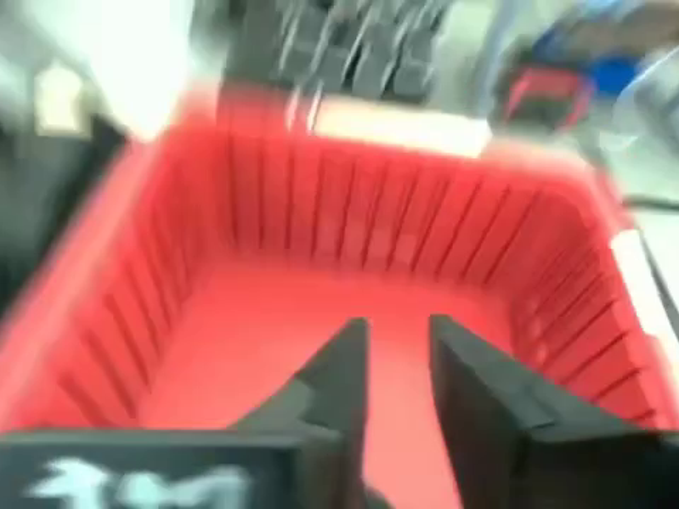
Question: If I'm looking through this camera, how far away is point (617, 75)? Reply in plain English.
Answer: Looking through the camera, point (617, 75) is about 2.79 metres away.

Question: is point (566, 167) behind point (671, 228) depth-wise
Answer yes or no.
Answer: no

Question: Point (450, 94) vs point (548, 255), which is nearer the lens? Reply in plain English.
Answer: In the depth comparison of point (450, 94) and point (548, 255), the closer one is point (548, 255).

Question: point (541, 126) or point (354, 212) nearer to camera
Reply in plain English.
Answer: From the camera's viewpoint, the closer of point (541, 126) and point (354, 212) is point (354, 212).

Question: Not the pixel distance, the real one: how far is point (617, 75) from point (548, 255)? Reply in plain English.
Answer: From point (617, 75) to point (548, 255) it is 2.98 metres.

